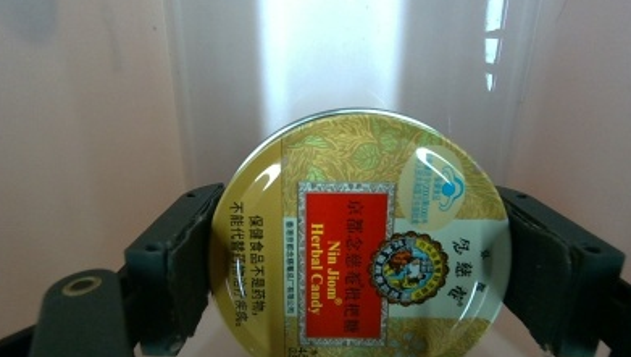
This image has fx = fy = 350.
What is the depth value of pixel (291,104)?
Answer: about 5.7in
Which one is less deep in the scene, pixel (560,354) or pixel (580,118)?
Answer: pixel (560,354)
Tell me the distance from the viewpoint to pixel (281,167).
Answer: about 2.6in
What is the distance between the camera and pixel (336,115)?
Answer: about 2.6in
What's the range from the camera to pixel (228,243)?
Answer: about 2.7in
Camera distance of pixel (152,96)?
Answer: about 5.8in
Report the point-to-point distance between pixel (228,243) and pixel (152,96).
Answer: about 4.1in
